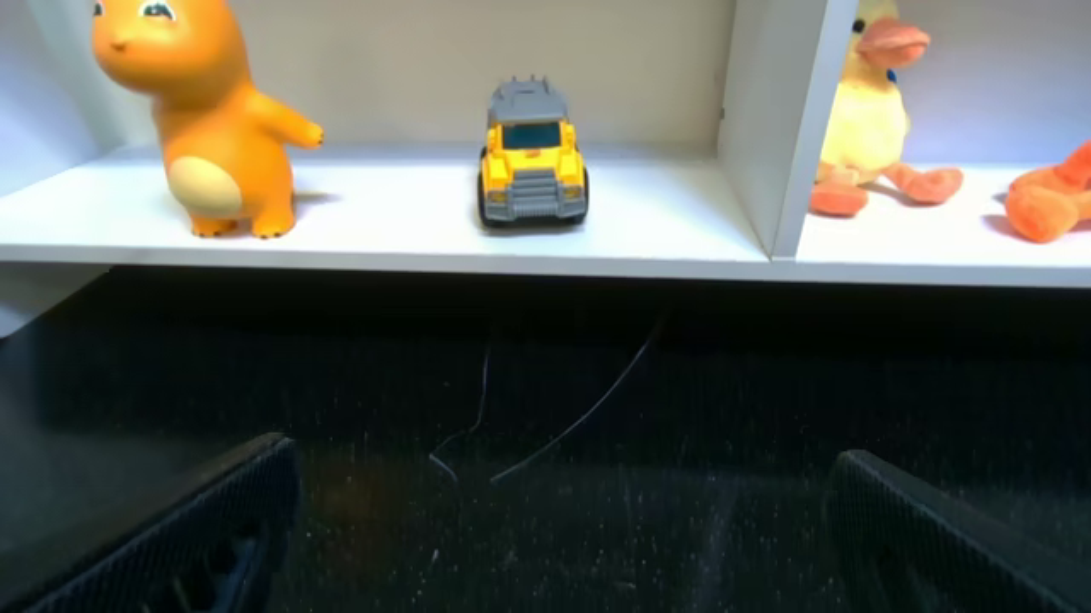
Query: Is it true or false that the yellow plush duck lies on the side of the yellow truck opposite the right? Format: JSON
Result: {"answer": "false"}
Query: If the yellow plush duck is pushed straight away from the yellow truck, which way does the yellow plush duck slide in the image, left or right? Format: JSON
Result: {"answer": "right"}
